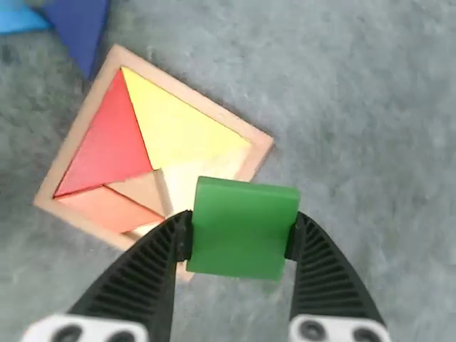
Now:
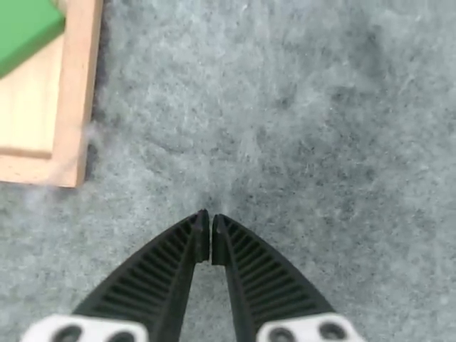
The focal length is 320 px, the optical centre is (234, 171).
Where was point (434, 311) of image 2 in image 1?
out of view
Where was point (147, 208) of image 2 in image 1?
[218, 296]
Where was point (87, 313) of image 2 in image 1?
on the gripper
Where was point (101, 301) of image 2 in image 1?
on the gripper
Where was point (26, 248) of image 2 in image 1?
hidden
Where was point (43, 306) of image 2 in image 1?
hidden
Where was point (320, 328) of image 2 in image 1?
on the gripper
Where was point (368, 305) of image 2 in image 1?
out of view
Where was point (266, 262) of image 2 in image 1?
on the gripper
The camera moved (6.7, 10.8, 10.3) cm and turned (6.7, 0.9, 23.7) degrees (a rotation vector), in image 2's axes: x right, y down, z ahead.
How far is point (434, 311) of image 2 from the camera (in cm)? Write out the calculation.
In image 1: out of view, so can't triangulate
Estimated depth ≈ 15.3 cm
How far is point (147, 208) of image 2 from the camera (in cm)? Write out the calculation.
In image 1: (218, 296)
Lens distortion: small
Corrected for the turn = (218, 296) rotated by (-6.7, -0.9, -23.7) degrees = (274, 337)
Disparity in y = 337 − 208 = 129 px
Pixels from centre = 337 − 171 = 166 px
Depth = (focal length × move down − pixels from centre × move ahead) ÷ disparity = (320 × 10.8 − 166 × 10.3) ÷ 129 = (3456 − 1709.8) ÷ 129 = 1746.2 ÷ 129 = 13.5 cm
